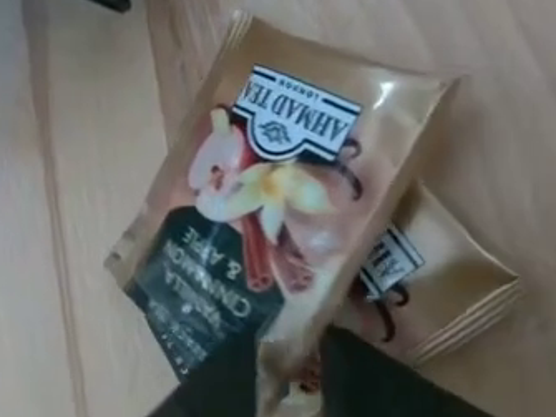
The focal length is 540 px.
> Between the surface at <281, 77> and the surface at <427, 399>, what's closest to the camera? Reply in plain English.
The surface at <427, 399>.
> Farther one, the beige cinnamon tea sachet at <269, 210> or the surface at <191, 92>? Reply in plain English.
My answer is the surface at <191, 92>.
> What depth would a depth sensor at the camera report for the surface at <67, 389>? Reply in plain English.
Close to 15.2 centimetres.
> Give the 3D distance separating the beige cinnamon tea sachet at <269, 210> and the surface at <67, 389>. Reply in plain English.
Roughly 8.9 centimetres.
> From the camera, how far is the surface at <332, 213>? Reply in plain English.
Close to 10.9 centimetres.
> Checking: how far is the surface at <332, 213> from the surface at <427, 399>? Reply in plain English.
Roughly 4.5 centimetres in a straight line.
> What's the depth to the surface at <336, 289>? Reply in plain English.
Close to 10.8 centimetres.
